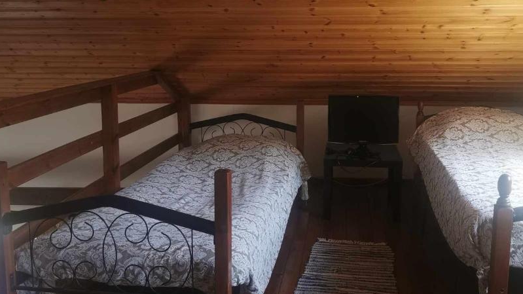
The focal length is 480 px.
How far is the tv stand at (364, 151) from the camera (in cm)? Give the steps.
Opposite edges: (346, 154), (378, 154)
Physical size: about 26.5 cm
Apparent size = 378 - 346 = 32 px
Distance = focal length * physical size / apparent size = 480 * 26.5 / 32 = 397.5 cm
